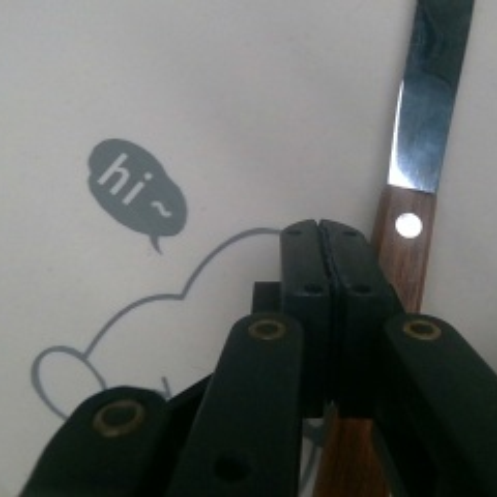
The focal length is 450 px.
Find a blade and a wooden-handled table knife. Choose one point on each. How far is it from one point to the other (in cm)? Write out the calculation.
Blade: at (442, 23), depth ≈ 12.1 cm
Wooden-handled table knife: at (351, 471), depth ≈ 8.6 cm
Gap in the image plane ≈ 10.8 cm
Depth gap = 12.1 − 8.6 = 3.5 cm
Total distance = √(gap in the image plane² + depth gap²) = √(10.8² + 3.5²) = 11.4 cm
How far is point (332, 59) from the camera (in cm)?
12.2
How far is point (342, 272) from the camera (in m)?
0.080
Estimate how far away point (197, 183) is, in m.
0.116
